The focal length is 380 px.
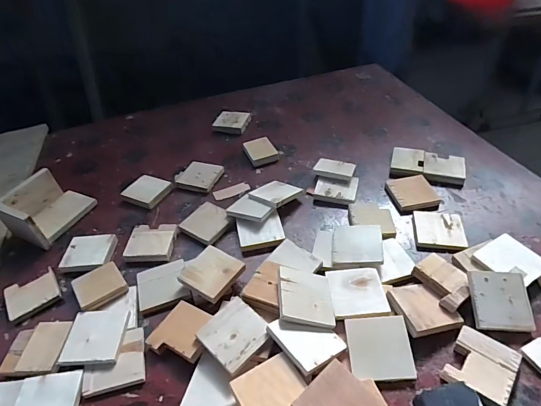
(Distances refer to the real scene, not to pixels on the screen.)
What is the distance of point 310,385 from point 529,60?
6.526 feet

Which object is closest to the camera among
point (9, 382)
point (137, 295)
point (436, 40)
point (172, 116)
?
point (9, 382)

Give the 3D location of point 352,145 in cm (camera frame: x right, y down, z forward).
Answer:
(21.5, -15.1, 99.4)

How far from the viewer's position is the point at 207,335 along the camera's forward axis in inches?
22.58

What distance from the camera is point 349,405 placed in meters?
0.483

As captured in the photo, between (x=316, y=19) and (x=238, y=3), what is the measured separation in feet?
2.191

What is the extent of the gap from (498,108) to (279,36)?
1414 millimetres

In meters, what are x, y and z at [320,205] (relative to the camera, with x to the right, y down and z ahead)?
(0.107, 0.004, 0.822)

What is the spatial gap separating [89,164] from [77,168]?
0.030 meters

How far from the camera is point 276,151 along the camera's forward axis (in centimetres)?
95.4

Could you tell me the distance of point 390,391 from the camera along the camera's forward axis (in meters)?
0.541

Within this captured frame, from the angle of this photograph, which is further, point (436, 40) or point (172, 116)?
point (436, 40)

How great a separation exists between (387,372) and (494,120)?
1.880 m

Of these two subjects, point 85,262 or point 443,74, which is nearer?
point 85,262

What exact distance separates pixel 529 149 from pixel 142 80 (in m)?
2.270

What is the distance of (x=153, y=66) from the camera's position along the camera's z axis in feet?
7.541

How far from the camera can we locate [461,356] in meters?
0.554

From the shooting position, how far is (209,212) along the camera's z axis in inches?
32.00

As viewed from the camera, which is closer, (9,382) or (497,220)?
(9,382)

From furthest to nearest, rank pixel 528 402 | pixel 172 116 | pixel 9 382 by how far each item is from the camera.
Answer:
pixel 172 116 > pixel 9 382 > pixel 528 402

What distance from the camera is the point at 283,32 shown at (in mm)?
2546

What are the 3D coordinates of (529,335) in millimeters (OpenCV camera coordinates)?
(389, 198, 570)

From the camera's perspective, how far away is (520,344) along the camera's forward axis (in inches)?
22.32
